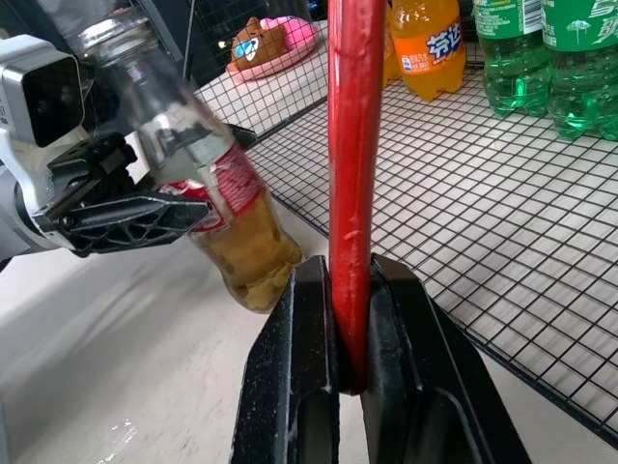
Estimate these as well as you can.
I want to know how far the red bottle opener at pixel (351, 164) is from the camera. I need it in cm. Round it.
Along the camera's viewing axis, the red bottle opener at pixel (351, 164) is 6 cm out.
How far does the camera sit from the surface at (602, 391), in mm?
In camera coordinates, the surface at (602, 391) has a depth of 145 mm.
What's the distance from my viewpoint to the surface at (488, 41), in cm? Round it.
The surface at (488, 41) appears at a camera distance of 26 cm.
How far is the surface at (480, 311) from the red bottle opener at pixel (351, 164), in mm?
Measured in 3D, the distance from the surface at (480, 311) to the red bottle opener at pixel (351, 164) is 157 mm.
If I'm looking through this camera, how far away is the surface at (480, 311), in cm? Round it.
The surface at (480, 311) lies at roughly 19 cm from the camera.
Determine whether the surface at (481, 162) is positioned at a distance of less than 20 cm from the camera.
no
